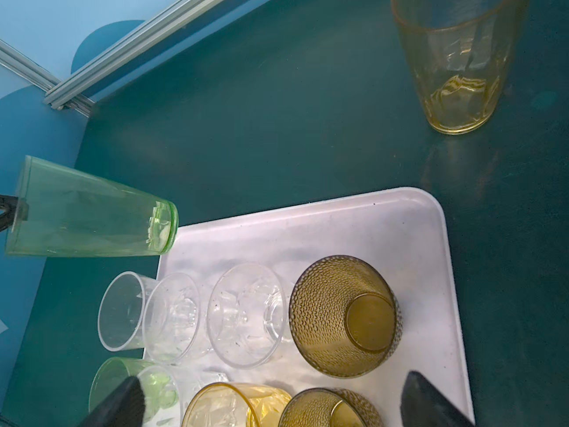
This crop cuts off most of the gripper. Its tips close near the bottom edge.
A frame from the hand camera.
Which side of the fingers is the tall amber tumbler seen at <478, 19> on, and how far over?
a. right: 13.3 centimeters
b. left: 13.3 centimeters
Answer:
a.
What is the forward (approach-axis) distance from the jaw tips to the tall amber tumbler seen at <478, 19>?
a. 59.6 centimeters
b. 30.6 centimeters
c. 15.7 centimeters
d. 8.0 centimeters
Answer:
c.
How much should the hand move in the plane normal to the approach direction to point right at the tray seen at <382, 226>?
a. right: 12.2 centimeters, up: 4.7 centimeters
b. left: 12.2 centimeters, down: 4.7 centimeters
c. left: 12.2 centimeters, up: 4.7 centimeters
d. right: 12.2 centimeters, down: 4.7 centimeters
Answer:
d.
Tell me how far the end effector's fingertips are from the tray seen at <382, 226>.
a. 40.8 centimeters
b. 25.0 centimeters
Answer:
b.
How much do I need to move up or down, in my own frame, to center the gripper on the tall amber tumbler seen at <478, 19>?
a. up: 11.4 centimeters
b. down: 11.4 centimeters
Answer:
a.
